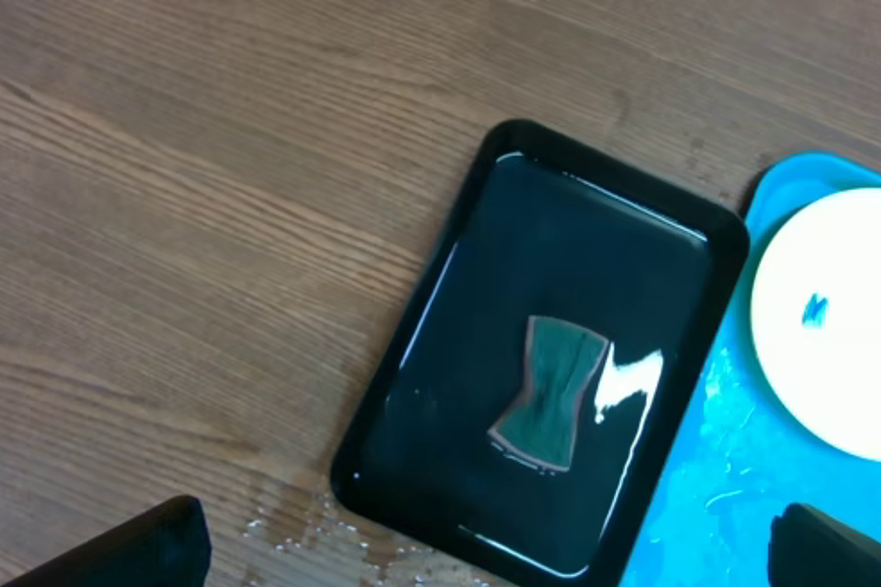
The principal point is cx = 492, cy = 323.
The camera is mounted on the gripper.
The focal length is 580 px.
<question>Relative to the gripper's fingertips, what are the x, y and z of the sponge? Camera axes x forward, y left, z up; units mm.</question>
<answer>[297, -37, -10]</answer>
